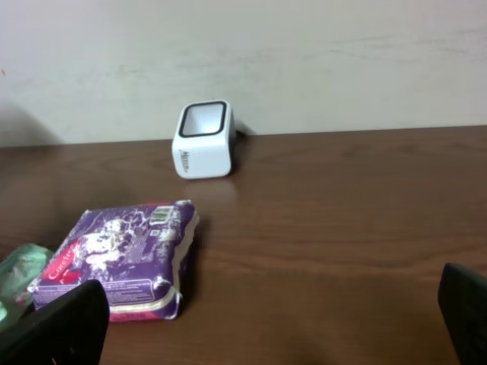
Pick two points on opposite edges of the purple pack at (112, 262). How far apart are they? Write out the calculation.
Real span ~ 12.3 cm
Endpoints: (47, 266), (184, 259)
Span in the image = sqrt((184 - 47)**2 + (266 - 259)**2) = 137 px
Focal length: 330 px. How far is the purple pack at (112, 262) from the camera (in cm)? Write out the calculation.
Depth = focal length * real span / span in the image = 330 * 12.3 / 137 = 29.6 cm
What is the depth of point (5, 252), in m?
0.418
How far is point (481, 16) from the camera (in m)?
0.470
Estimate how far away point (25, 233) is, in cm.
44.9
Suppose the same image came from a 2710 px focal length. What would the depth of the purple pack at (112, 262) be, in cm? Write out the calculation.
Depth = focal length * real span / span in the image = 2710 * 12.3 / 137 = 243.3 cm
